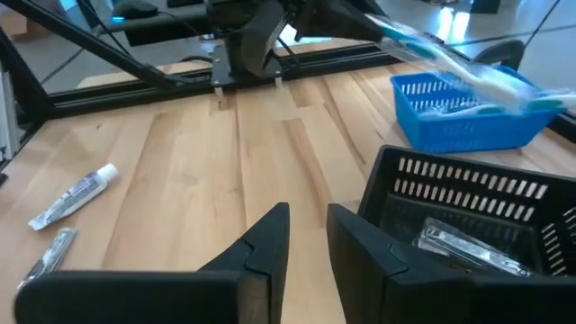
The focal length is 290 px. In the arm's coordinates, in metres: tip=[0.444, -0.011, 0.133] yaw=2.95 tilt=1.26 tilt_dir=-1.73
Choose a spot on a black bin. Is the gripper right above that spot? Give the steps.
Black bin: pixel (508, 205)
Where the gripper would land: below the image
Gap right in the image ≈ 0.176 m
Gap up in the image ≈ 0.103 m
Image right, in the arm's axes = (cos(yaw), sin(yaw)) = (cos(2.95), sin(2.95)) = (-0.982, 0.190)
Image up, in the arm's axes = (-sin(yaw), cos(yaw)) = (-0.190, -0.982)
Move = gap right × image right + gap up × image up = 0.176 × (-0.982, 0.190) + 0.103 × (-0.190, -0.982) = (-0.192, -0.068) m
Target = tip + move = (0.444, -0.011) + (-0.192, -0.068) = (0.252, -0.079) m
Length of the move = √((-0.192)² + (-0.068)²) = 0.204 m
Lined up (within 0.02 m)? 0.204 ≥ 0.02, so no
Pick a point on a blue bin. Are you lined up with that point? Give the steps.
Blue bin: pixel (499, 130)
Where the gripper would land: below the image
Gap right in the image ≈ 0.216 m
Gap up in the image ≈ 0.200 m
Image right, in the arm's axes = (cos(yaw), sin(yaw)) = (cos(2.95), sin(2.95)) = (-0.982, 0.190)
Image up, in the arm's axes = (-sin(yaw), cos(yaw)) = (-0.190, -0.982)
Move = gap right × image right + gap up × image up = 0.216 × (-0.982, 0.190) + 0.200 × (-0.190, -0.982) = (-0.250, -0.155) m
Target = tip + move = (0.444, -0.011) + (-0.250, -0.155) = (0.194, -0.166) m
Length of the move = √((-0.250)² + (-0.155)²) = 0.294 m
Lined up (within 0.02 m)? 0.294 ≥ 0.02, so no
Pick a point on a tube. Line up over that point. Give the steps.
Tube: pixel (91, 185)
Where the gripper would land: below the image
Gap right in the image ≈ -0.247 m
Gap up in the image ≈ 0.171 m
Image right, in the arm's axes = (cos(yaw), sin(yaw)) = (cos(2.95), sin(2.95)) = (-0.982, 0.190)
Image up, in the arm's axes = (-sin(yaw), cos(yaw)) = (-0.190, -0.982)
Move = gap right × image right + gap up × image up = -0.247 × (-0.982, 0.190) + 0.171 × (-0.190, -0.982) = (0.210, -0.215) m
Target = tip + move = (0.444, -0.011) + (0.210, -0.215) = (0.654, -0.226) m
Length of the move = √(0.210² + (-0.215)²) = 0.301 m
Lined up to begin with (within 0.02 m)? 0.301 ≥ 0.02, so no
